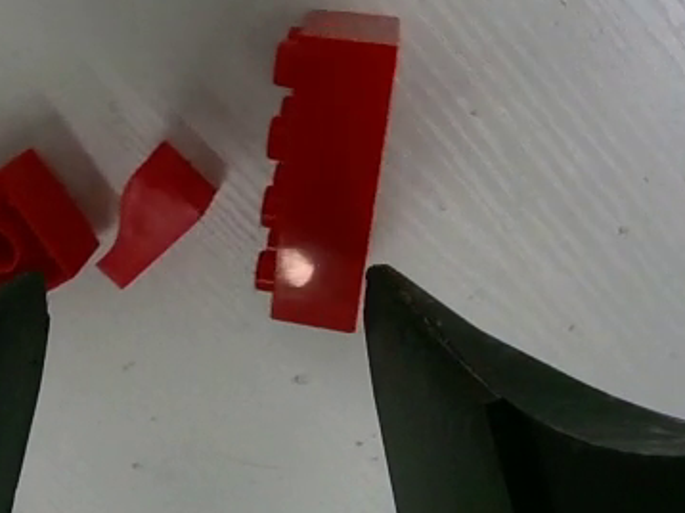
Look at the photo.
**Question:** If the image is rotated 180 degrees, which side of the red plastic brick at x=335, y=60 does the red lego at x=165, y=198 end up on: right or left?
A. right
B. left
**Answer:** A

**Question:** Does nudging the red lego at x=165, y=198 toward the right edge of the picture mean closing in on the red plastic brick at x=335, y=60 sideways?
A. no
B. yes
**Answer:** B

